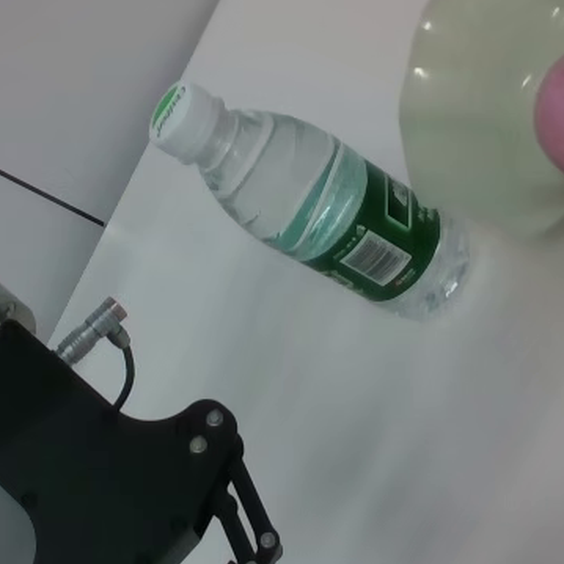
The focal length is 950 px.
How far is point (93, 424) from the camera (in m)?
0.324
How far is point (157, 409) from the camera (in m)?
0.694
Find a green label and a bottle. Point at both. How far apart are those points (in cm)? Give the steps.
Green label: at (387, 250), depth ≈ 46.1 cm
Bottle: at (285, 179), depth ≈ 43.4 cm
Difference in the image plane ≈ 5.9 cm
Depth difference = 46.1 - 43.4 = 2.7 cm
Straight-line distance = sqrt(difference in the image plane^2 + depth difference^2) = sqrt(5.9^2 + 2.7^2) = 6.5 cm
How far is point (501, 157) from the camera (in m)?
0.472
